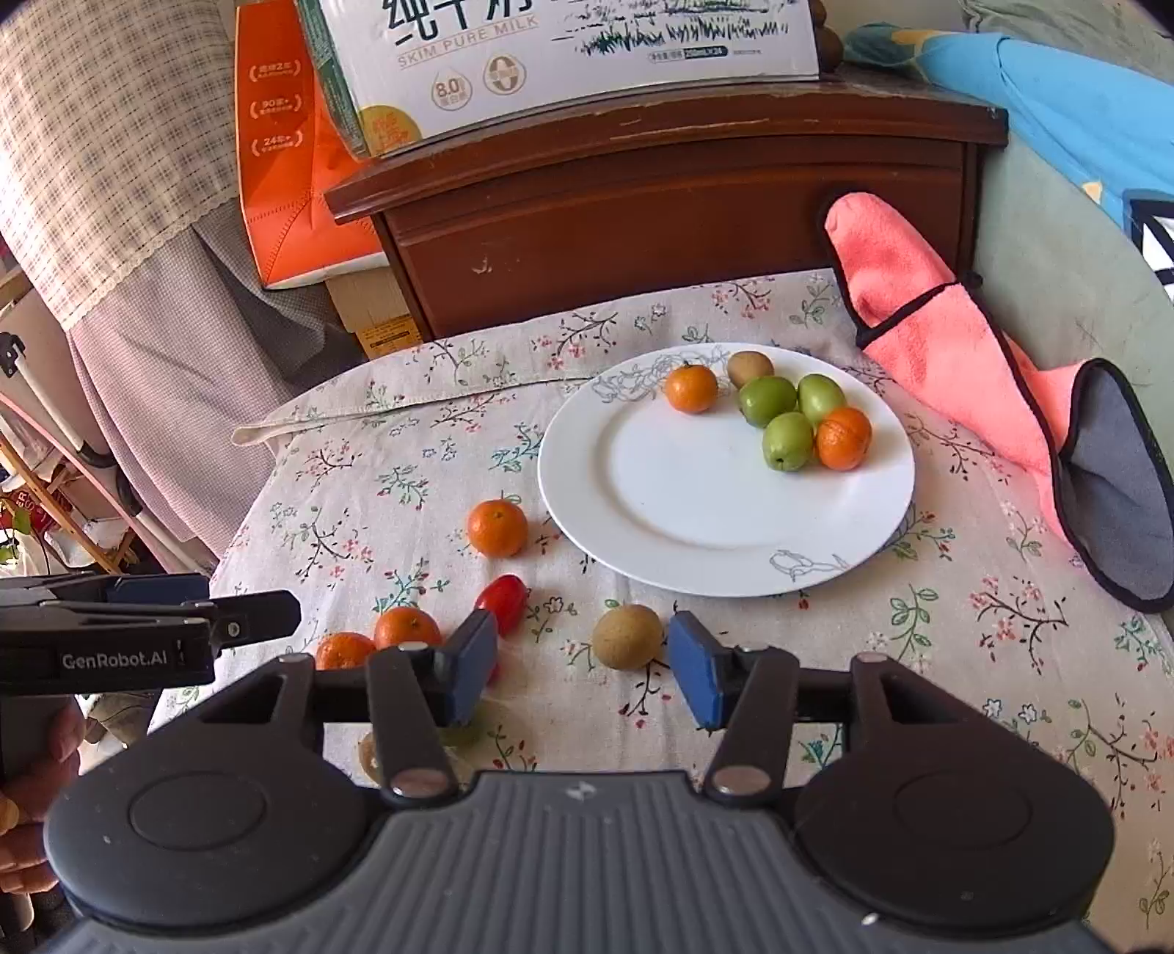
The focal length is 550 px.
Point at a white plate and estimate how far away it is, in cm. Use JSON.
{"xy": [705, 514], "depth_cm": 26.4}
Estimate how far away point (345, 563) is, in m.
0.30
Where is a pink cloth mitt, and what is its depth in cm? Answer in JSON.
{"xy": [976, 375], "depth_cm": 26.3}
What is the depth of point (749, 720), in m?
0.07
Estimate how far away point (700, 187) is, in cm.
31.7
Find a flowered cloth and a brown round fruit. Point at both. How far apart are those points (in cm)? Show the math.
Flowered cloth: at (412, 470), depth ~ 34.8 cm
Brown round fruit: at (628, 637), depth ~ 20.5 cm
Offset in the image plane ~ 14.7 cm
Depth offset = 34.8 - 20.5 = 14.3 cm
Distance = sqrt(offset in the image plane**2 + depth offset**2) = sqrt(14.7**2 + 14.3**2) = 20.5 cm
